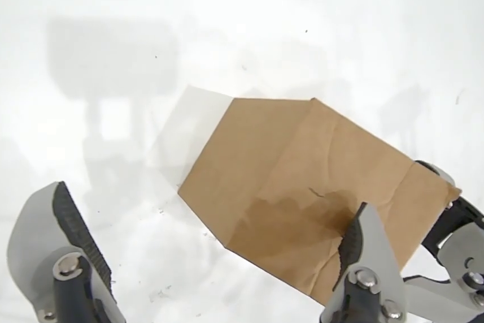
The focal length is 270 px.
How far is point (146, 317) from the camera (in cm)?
21.6
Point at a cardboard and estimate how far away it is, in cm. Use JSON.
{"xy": [279, 181], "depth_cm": 11.7}
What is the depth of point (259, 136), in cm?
13.8
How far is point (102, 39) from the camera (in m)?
0.145
